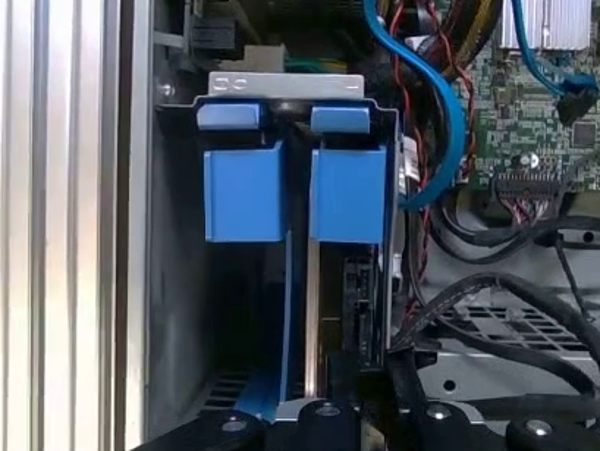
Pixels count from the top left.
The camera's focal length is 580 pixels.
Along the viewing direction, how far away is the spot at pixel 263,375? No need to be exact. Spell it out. Twenty-five centimetres
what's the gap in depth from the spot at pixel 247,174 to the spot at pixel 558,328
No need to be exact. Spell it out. Ten centimetres
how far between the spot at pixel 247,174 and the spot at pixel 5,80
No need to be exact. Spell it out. Twenty-three centimetres
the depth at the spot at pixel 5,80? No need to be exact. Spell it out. Thirty-two centimetres
